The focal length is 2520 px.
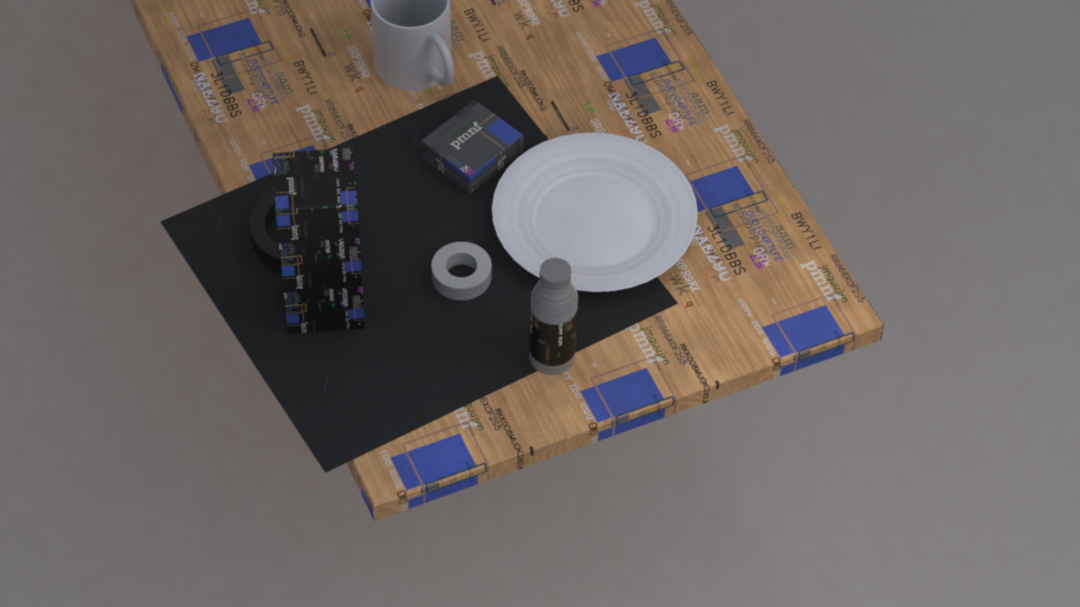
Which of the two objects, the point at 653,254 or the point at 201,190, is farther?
the point at 201,190

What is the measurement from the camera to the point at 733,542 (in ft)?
10.26

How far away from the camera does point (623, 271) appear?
8.436ft

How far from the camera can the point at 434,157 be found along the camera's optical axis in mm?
2649

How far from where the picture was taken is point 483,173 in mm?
2639

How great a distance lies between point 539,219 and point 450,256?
0.11 m

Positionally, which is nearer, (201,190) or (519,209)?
(519,209)

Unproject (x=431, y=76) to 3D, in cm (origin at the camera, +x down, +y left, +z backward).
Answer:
(-24.5, 11.7, -271.3)

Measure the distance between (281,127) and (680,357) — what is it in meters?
0.51

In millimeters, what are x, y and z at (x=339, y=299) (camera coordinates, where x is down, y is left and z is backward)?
(-4, 198, -2490)

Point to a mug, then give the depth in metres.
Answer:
(412,43), 2.670 metres

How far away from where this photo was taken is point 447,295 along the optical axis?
2556 millimetres

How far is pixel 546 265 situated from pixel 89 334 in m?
1.08

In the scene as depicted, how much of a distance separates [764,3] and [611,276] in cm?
122.2

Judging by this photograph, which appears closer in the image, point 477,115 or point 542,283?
point 542,283

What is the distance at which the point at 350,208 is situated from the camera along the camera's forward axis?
238.0 cm

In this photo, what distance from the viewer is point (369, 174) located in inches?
104.58

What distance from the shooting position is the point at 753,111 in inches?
140.12
